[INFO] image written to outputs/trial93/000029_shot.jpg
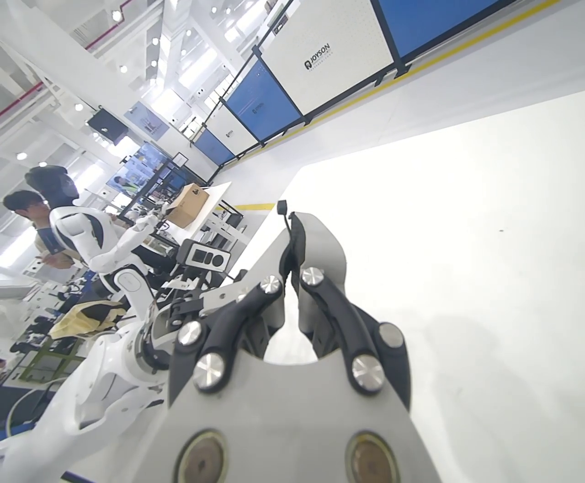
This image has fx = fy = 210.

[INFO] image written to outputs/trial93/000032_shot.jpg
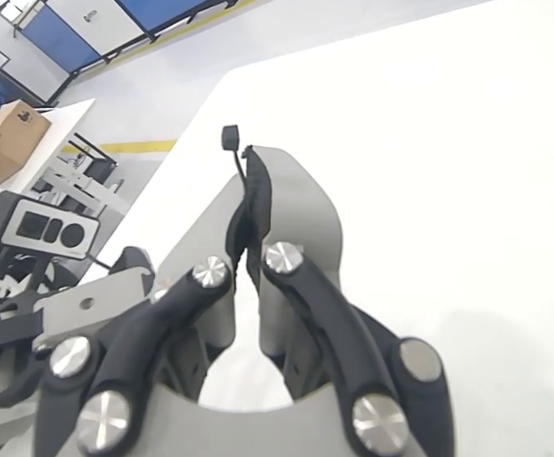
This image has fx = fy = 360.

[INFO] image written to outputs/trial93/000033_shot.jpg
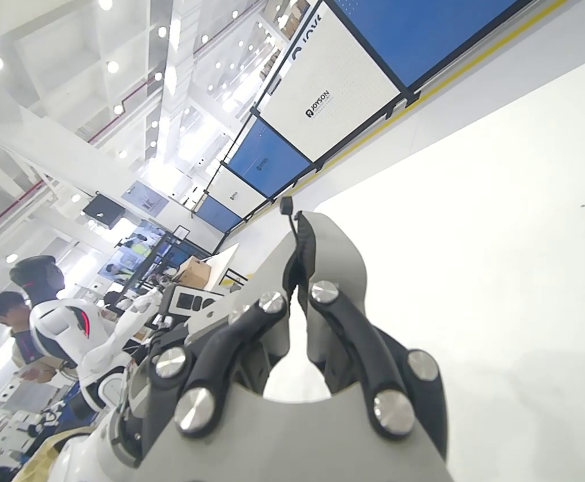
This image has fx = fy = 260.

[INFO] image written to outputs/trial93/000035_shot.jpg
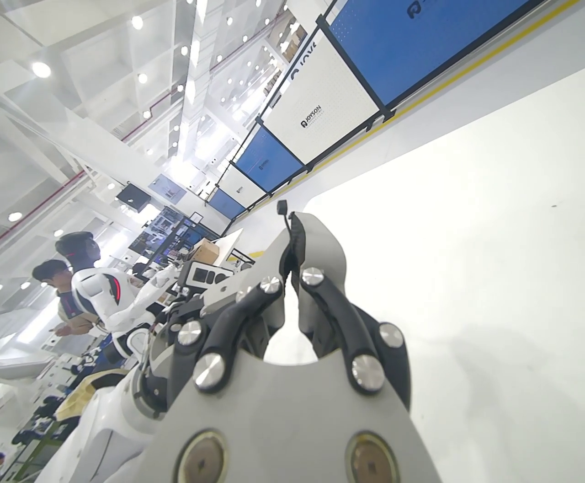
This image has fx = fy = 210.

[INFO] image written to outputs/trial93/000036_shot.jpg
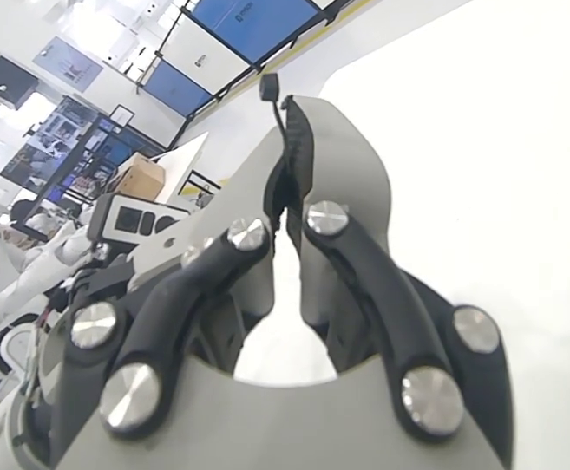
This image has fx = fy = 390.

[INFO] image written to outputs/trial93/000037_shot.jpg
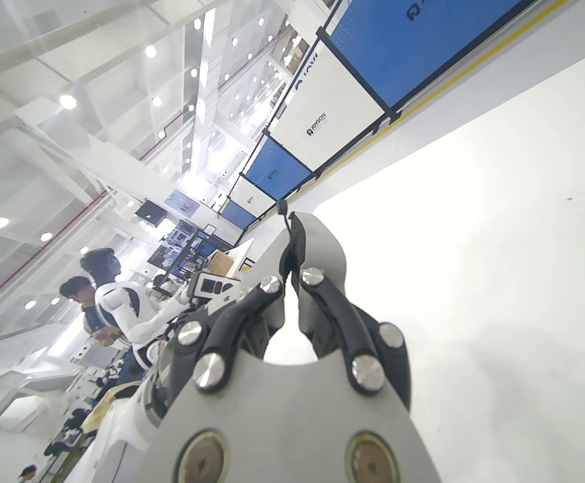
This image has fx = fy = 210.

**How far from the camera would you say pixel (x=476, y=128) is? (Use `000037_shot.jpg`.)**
The depth is 34 cm.

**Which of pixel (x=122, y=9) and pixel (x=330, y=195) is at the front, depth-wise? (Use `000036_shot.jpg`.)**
Closer: pixel (x=330, y=195)

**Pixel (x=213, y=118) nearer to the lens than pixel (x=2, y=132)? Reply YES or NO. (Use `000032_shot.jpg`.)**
YES

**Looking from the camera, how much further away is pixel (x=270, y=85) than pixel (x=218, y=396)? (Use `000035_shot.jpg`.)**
Pixel (x=270, y=85) is farther by 509 cm.

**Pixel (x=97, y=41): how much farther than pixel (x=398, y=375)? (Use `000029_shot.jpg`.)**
Something like 327 cm.

